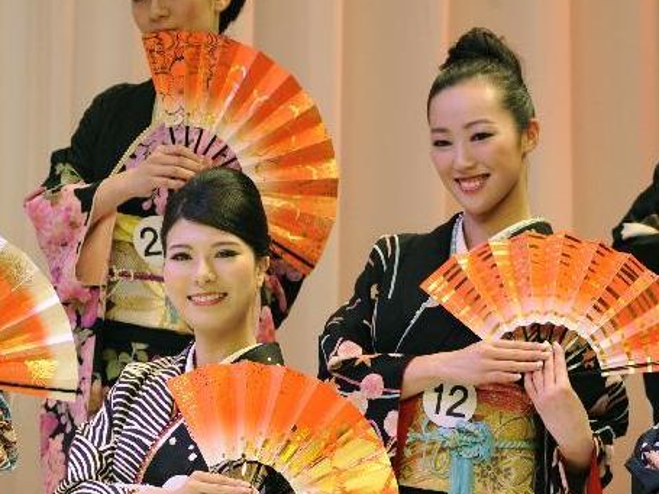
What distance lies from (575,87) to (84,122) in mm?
3213

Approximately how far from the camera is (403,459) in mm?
7630

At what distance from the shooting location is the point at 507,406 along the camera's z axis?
297 inches

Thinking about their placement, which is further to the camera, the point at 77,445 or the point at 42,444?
the point at 42,444

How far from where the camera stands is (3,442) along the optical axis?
7.72 metres

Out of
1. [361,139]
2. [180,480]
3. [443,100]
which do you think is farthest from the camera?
[361,139]

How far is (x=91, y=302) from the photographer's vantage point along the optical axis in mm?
8832

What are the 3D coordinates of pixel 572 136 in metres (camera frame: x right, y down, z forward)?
(0.76, -0.34, 12.14)

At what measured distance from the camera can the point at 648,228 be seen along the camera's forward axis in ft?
29.1

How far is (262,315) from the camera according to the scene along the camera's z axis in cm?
878

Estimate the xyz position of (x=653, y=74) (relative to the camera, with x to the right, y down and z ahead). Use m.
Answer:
(1.01, -0.54, 12.17)

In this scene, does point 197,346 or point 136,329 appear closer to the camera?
point 197,346

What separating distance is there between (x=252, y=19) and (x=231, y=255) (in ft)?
15.0

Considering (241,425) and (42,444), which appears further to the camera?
(42,444)

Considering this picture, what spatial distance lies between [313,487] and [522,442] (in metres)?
0.86

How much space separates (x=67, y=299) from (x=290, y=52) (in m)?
3.19

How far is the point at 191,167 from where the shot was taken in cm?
843

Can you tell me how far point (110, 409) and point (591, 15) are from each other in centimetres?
528

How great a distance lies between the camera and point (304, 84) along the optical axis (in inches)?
463

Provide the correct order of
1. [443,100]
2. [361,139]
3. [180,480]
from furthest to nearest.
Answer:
[361,139] > [443,100] > [180,480]

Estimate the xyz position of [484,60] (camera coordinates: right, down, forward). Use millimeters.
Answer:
(325, -392, 8168)

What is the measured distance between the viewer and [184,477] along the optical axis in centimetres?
677

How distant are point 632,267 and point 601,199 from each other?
15.7ft
